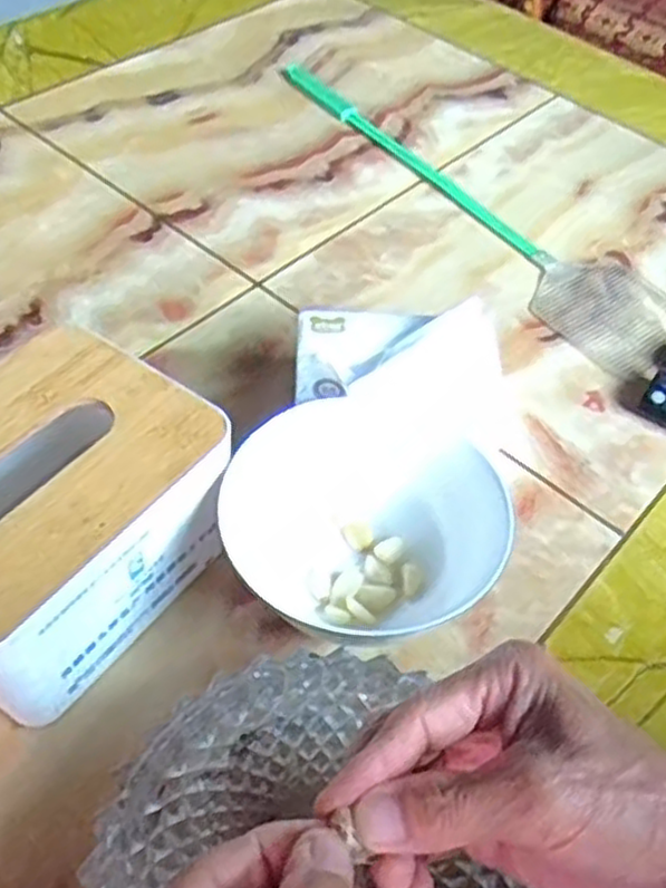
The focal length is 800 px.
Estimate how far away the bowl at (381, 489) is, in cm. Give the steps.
Edge pixels: (217, 519), (515, 519)
Actual size ≈ 15.8 cm
Size in pixels = 515 − 217 = 298 px
Depth = focal length × actual size ÷ size in pixels = 800 × 15.8 ÷ 298 = 42.4 cm
